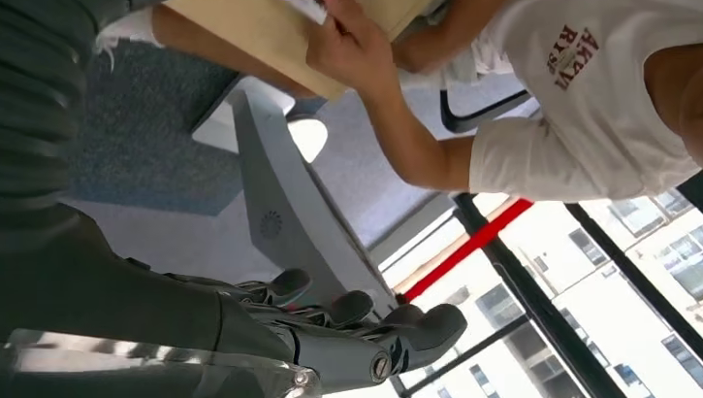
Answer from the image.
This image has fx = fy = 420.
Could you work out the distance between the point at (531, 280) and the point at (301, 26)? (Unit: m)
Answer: 2.72 m
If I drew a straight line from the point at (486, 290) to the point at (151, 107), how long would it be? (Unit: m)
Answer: 2.59 m
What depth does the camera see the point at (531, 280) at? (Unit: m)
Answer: 2.77 m
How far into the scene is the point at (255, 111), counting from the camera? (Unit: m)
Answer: 1.44 m
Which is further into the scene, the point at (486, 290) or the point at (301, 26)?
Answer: the point at (486, 290)
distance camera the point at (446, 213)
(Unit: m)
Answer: 3.26 m
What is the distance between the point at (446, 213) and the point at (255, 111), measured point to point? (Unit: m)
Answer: 2.15 m
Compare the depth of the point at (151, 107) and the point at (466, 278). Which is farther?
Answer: the point at (466, 278)
